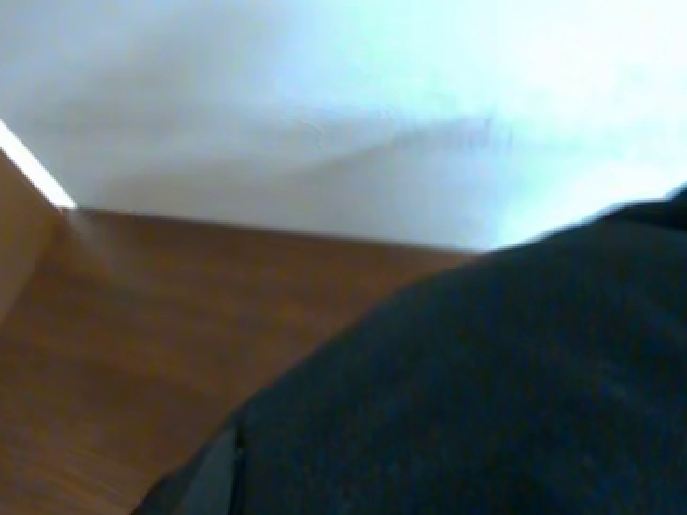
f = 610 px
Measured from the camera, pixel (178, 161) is 0.487 m away.
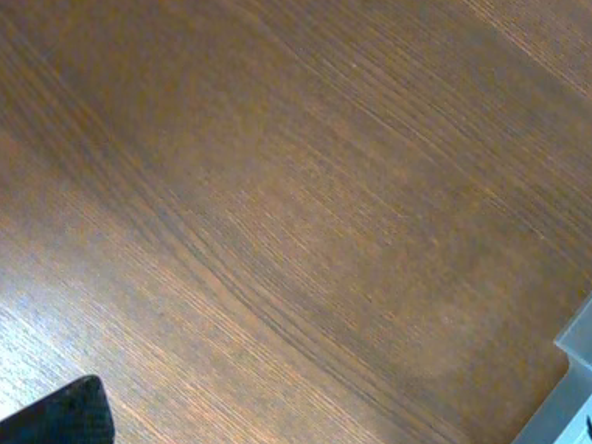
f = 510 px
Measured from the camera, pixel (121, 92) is 0.386 m away.
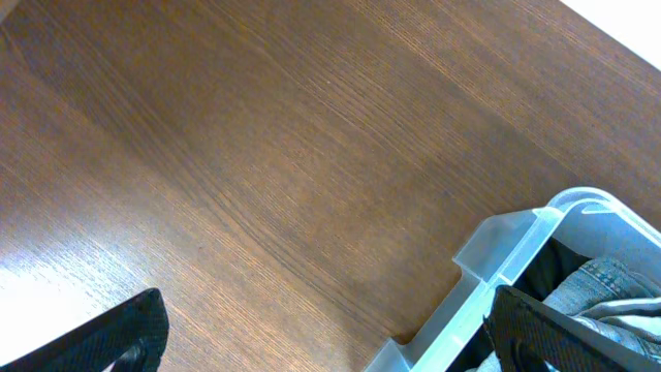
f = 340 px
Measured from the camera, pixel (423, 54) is 0.368 m away.
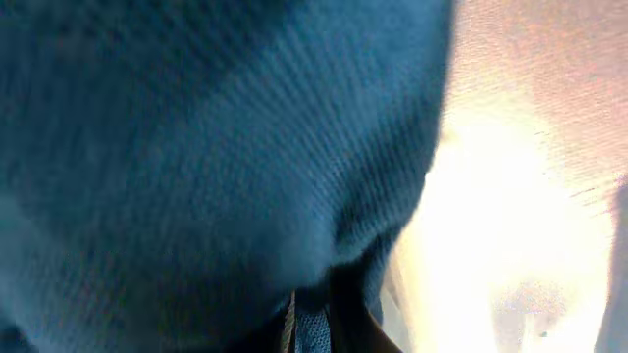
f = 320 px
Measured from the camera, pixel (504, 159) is 0.174 m away.
